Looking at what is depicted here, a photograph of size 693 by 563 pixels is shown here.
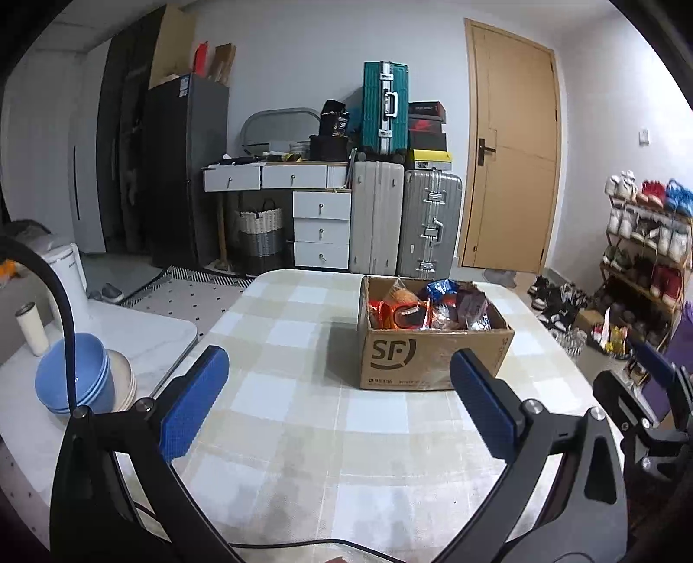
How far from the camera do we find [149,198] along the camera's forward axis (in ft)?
6.225

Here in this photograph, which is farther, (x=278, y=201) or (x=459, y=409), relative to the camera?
(x=278, y=201)

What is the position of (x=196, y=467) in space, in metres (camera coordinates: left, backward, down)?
(0.192, -0.240, 0.258)

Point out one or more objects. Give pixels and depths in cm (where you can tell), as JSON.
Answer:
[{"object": "white cup", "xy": [33, 329]}, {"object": "brown cardboard box", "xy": [433, 353], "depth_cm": 35.4}, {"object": "checked tablecloth", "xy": [303, 390], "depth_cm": 39.9}, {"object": "shoe rack", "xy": [646, 243]}, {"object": "door", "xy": [511, 152], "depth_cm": 210.5}]

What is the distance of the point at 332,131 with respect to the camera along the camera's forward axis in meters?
1.693

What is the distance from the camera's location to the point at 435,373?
37.3cm

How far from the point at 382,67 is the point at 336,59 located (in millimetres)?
735

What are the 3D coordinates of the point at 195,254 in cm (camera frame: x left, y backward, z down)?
(125.3, -202.7, -15.4)

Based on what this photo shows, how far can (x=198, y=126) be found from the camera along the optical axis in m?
1.692

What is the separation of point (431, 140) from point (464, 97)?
867mm

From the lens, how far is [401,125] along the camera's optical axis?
1.635 metres

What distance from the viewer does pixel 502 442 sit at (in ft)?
0.200

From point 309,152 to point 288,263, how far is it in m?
0.972

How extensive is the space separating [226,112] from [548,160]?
3406 millimetres

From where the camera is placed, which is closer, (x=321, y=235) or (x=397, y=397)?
(x=397, y=397)

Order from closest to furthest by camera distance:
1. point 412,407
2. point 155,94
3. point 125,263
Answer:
point 412,407 < point 155,94 < point 125,263

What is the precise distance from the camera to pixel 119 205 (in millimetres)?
2021

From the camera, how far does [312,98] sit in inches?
79.60
